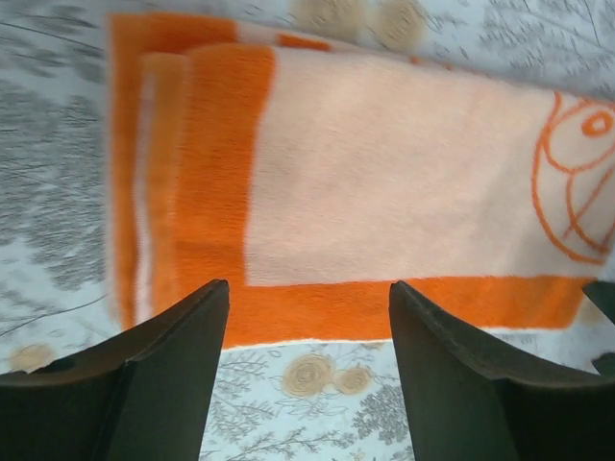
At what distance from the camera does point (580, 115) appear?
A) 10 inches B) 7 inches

A) 10 inches

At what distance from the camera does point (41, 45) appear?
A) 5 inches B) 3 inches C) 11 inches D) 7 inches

D) 7 inches

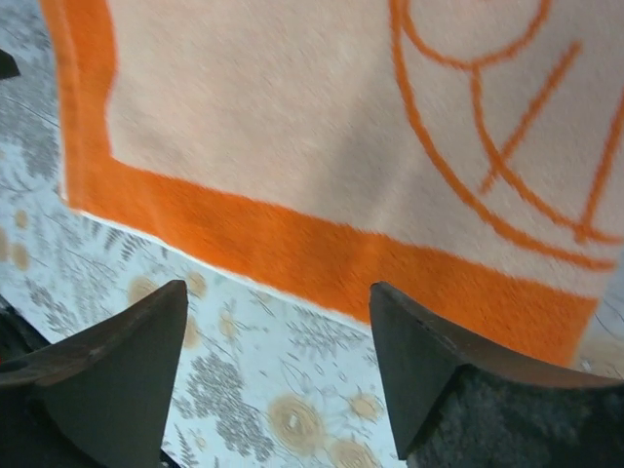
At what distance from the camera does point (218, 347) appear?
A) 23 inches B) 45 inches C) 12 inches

C) 12 inches

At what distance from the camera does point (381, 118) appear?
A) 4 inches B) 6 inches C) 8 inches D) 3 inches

C) 8 inches

